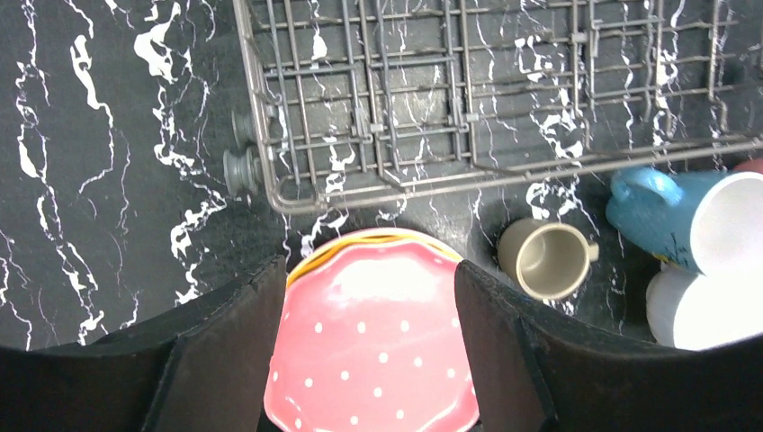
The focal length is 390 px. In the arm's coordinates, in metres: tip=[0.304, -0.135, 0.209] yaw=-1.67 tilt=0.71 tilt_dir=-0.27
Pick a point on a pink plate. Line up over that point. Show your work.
Pink plate: pixel (369, 364)
Spot straight below the gripper: (338, 202)
Gap right in the picture ≈ 0.022 m
Gap up in the picture ≈ -0.129 m
Picture right, in the arm's axes = (cos(yaw), sin(yaw)) = (cos(-1.67), sin(-1.67)) = (-0.099, -0.995)
Picture up, in the arm's axes = (-sin(yaw), cos(yaw)) = (0.995, -0.099)
Move = gap right × picture right + gap up × picture up = 0.022 × (-0.099, -0.995) + (-0.129) × (0.995, -0.099) = (-0.131, -0.009) m
Goal = tip + move = (0.304, -0.135) + (-0.131, -0.009) = (0.173, -0.144) m
Distance to move = √((-0.131)² + (-0.009)²) = 0.131 m
Lined up before the move (within 0.02 m)? 0.131 ≥ 0.02, so no
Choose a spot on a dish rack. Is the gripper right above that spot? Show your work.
Dish rack: pixel (430, 98)
Spot straight below the gripper: (338, 202)
Gap right in the picture ≈ 0.081 m
Gap up in the picture ≈ 0.087 m
Picture right, in the arm's axes = (cos(yaw), sin(yaw)) = (cos(-1.67), sin(-1.67)) = (-0.099, -0.995)
Picture up, in the arm's axes = (-sin(yaw), cos(yaw)) = (0.995, -0.099)
Move = gap right × picture right + gap up × picture up = 0.081 × (-0.099, -0.995) + 0.087 × (0.995, -0.099) = (0.079, -0.089) m
Goal = tip + move = (0.304, -0.135) + (0.079, -0.089) = (0.383, -0.224) m
Distance to move = √(0.079² + (-0.089)²) = 0.119 m
Lined up (within 0.02 m)? 0.119 ≥ 0.02, so no
